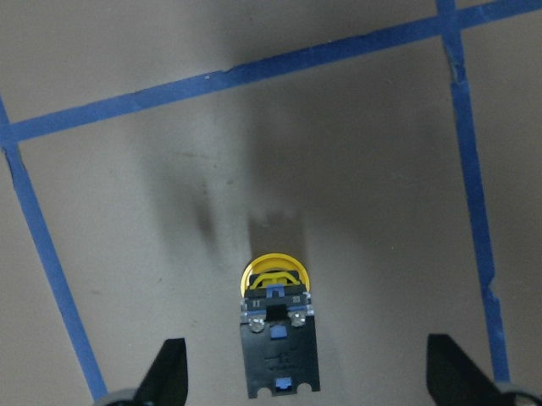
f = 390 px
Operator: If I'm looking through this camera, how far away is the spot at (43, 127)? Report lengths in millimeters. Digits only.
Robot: 207
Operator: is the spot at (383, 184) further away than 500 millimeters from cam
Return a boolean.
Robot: false
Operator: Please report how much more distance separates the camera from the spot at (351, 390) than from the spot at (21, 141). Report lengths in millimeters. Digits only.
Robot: 35
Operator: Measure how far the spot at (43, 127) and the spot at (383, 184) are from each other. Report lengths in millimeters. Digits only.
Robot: 185
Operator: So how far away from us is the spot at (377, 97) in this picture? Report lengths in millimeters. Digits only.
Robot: 210
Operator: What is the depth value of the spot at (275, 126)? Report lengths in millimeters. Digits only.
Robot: 211
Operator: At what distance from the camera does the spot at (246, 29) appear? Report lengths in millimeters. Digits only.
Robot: 201
